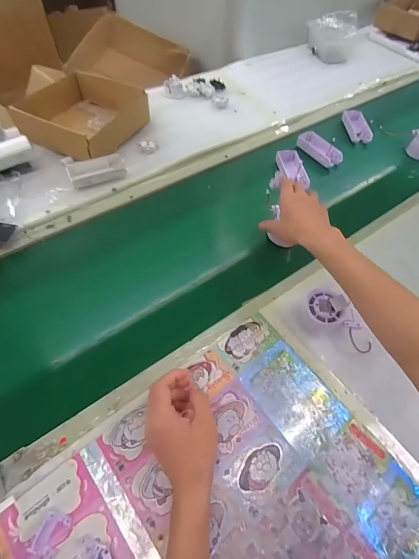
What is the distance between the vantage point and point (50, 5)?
1.981 meters

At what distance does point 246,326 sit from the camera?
1.659 ft

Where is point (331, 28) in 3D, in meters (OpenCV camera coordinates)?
(0.368, -0.755, 0.920)

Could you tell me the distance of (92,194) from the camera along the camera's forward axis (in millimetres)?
638

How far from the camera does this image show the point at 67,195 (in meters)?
0.632

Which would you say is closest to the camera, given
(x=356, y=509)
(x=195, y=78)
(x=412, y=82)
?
(x=356, y=509)

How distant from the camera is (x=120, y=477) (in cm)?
40.9

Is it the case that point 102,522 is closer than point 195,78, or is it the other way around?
point 102,522

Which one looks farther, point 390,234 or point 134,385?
point 390,234

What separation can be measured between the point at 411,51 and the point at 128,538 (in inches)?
55.20

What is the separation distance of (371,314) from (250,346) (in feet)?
0.580

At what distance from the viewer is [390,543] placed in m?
0.391

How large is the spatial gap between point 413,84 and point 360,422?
105.3 centimetres

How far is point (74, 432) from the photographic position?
17.45 inches

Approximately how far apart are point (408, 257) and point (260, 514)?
46.5 cm

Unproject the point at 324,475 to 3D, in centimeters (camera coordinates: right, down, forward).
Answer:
(14.1, 23.5, 41.9)

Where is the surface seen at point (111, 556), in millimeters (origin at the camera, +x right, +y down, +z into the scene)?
(-101, 284, 374)

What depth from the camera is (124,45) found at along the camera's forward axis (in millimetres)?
1017

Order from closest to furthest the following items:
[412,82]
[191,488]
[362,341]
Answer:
[191,488]
[362,341]
[412,82]

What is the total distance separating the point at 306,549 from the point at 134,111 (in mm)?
774

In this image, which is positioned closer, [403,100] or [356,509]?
[356,509]

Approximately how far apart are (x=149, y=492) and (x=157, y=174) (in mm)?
535

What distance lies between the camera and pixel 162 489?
1.338ft
